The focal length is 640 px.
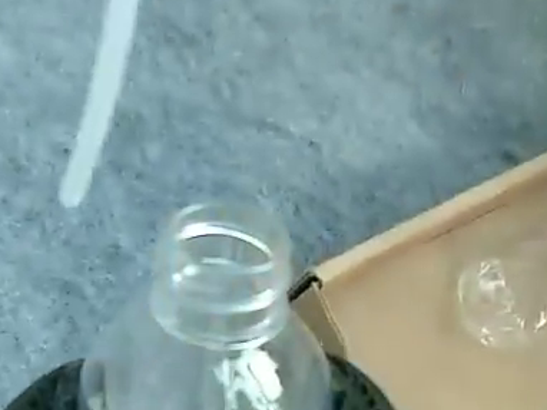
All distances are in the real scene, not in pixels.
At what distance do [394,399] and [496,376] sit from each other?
4.0 centimetres

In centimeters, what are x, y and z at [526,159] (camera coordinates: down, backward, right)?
(-1.8, -27.4, 10.2)

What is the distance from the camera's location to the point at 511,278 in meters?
0.253

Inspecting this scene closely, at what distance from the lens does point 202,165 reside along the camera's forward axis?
0.246 metres

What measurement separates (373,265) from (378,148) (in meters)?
0.056

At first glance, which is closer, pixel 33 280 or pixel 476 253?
pixel 33 280

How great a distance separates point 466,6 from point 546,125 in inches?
2.43

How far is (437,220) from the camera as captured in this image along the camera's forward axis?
0.211 m

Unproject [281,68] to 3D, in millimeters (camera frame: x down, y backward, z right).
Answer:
(-55, -266, 3)

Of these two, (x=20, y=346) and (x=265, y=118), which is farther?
(x=265, y=118)

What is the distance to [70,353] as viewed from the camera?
21.4 centimetres

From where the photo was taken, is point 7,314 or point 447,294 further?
point 447,294

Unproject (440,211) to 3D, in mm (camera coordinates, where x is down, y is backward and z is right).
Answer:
(2, -212, 53)

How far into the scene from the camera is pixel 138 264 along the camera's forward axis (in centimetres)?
22.9

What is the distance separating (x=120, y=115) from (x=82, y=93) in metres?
0.017

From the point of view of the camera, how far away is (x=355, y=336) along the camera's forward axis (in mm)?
233

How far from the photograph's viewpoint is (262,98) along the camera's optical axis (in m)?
0.260

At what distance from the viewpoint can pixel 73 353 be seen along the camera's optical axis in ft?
0.703

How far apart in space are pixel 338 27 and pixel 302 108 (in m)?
0.041

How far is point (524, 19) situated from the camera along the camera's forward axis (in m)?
0.297

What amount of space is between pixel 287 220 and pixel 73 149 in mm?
84

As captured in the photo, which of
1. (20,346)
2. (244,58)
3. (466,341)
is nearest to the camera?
(20,346)

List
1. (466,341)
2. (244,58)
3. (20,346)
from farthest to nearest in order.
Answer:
(244,58) > (466,341) > (20,346)
